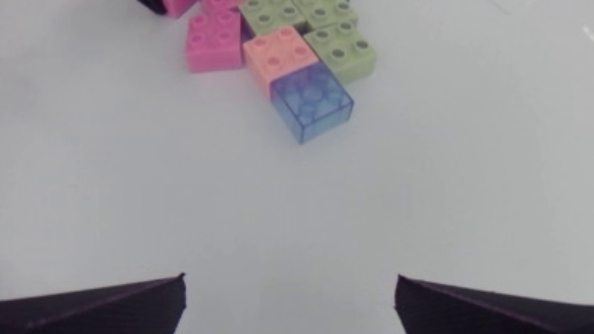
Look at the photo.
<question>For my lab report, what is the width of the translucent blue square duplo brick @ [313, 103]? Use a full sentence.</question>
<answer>The real width of the translucent blue square duplo brick @ [313, 103] is roughly 34 millimetres.</answer>
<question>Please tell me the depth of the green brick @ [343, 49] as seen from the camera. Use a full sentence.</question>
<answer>By my estimate, the green brick @ [343, 49] is 175 millimetres from the camera.</answer>
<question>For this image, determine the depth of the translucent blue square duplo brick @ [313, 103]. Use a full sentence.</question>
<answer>The photo places the translucent blue square duplo brick @ [313, 103] at a depth of 166 millimetres.</answer>
